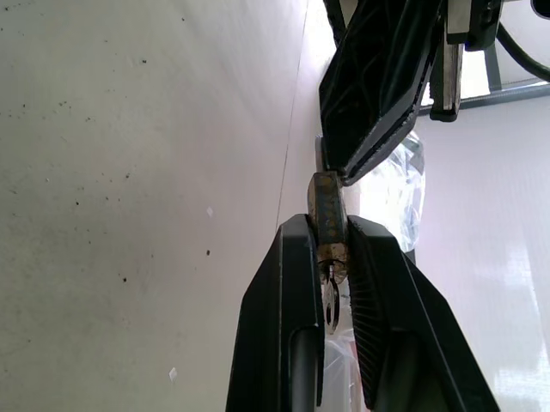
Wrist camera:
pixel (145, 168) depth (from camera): 0.186 m
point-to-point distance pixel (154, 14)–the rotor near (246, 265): Not in the image
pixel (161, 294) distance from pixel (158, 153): 0.081 m
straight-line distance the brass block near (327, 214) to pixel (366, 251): 0.019 m
